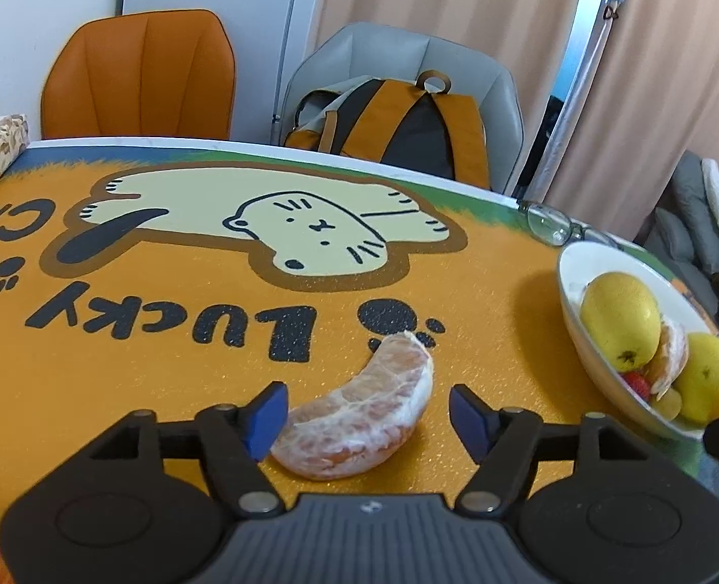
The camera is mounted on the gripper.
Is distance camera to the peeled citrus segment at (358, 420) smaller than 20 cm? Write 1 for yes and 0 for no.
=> 1
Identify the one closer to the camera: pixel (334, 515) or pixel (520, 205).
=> Pixel (334, 515).
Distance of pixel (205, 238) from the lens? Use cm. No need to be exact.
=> 25 cm.
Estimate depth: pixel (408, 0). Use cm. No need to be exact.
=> 104 cm.
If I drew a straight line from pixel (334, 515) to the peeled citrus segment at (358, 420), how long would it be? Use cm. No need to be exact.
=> 8 cm.
